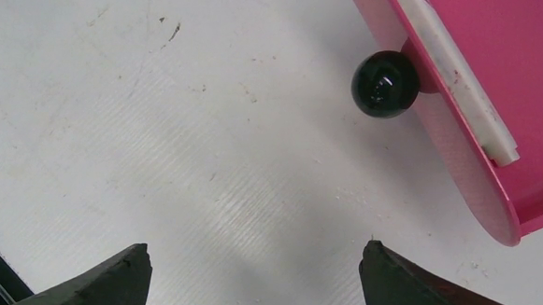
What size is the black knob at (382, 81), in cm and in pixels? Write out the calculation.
Actual size ~ 2.9 cm
Edges: (367, 58), (402, 111)
Size in pixels = sqrt((402 - 367)**2 + (111 - 58)**2) = 64 px
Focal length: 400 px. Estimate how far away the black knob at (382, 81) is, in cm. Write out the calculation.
Depth = focal length * actual size / size in pixels = 400 * 2.9 / 64 = 18.1 cm
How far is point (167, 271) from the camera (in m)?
0.317
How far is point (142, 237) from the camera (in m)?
0.321
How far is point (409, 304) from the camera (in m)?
0.102
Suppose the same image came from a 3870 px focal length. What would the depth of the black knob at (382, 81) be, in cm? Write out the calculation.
Depth = focal length * actual size / size in pixels = 3870 * 2.9 / 64 = 175.4 cm
